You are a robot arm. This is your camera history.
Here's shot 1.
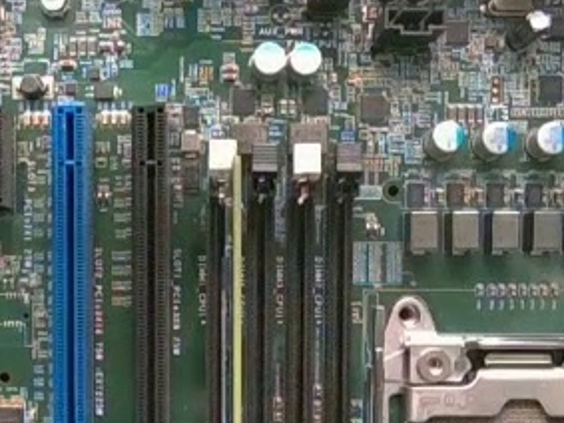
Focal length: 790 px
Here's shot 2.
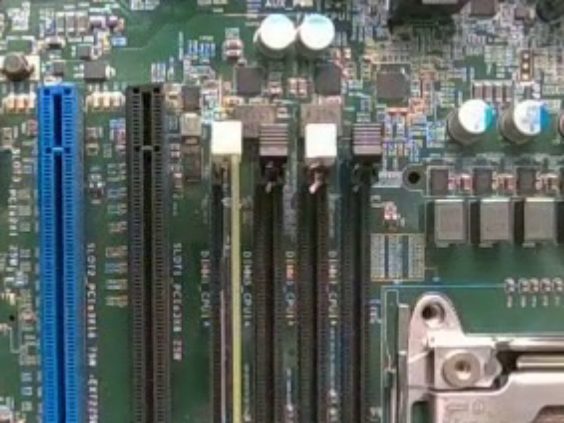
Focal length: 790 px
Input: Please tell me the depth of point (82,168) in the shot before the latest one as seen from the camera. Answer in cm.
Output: 19.8
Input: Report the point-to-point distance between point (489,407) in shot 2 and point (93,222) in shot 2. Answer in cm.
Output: 10.4
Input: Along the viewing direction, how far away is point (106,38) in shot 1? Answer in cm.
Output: 21.2
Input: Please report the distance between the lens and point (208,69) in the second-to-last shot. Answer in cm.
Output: 21.3
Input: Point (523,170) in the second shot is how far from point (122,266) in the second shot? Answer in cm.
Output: 9.9
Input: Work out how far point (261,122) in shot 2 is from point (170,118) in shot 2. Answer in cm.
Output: 2.2
